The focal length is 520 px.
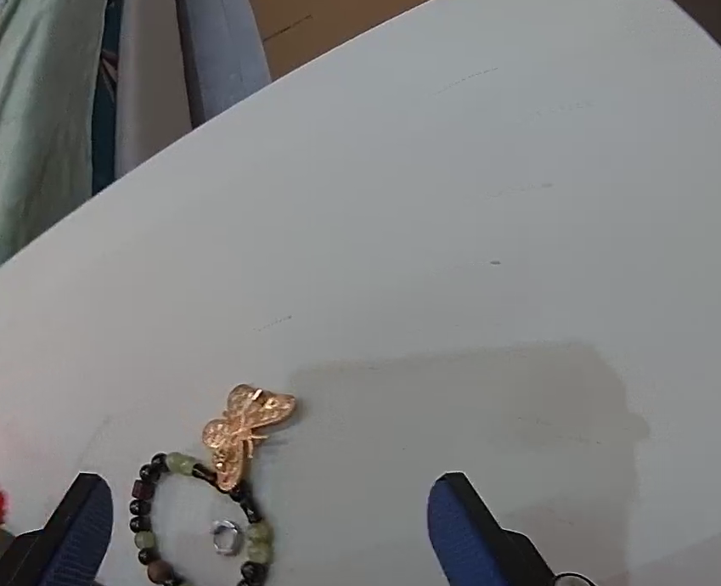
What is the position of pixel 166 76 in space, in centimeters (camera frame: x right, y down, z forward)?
(-31.8, -38.2, 80.7)

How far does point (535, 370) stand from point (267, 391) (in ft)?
0.30

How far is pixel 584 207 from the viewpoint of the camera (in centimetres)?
16.4

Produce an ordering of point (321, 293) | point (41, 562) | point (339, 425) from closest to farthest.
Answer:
point (41, 562) < point (339, 425) < point (321, 293)

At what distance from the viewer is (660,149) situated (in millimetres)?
159

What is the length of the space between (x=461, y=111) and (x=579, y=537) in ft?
0.51

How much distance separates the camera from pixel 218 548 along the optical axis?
16.7 cm

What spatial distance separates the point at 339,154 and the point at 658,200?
0.416ft

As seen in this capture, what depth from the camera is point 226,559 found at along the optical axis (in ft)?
0.54

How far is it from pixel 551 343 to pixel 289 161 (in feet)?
0.44

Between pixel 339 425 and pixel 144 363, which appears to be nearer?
pixel 339 425

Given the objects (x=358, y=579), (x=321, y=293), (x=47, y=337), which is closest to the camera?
(x=358, y=579)

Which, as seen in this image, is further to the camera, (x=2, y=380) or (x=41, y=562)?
(x=2, y=380)

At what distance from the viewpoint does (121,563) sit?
0.18 meters

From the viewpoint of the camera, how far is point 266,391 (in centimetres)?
18.2

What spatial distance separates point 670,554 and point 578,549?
29 millimetres

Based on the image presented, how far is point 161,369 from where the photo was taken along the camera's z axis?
209 millimetres

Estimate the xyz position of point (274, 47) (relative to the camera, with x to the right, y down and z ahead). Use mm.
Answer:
(-157, -512, 992)

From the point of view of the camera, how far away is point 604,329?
14.8 cm

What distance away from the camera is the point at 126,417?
8.15 inches

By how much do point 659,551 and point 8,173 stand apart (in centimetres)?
52.1

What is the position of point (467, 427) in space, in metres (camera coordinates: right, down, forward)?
(0.034, 0.040, 0.154)

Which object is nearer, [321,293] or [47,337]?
[321,293]
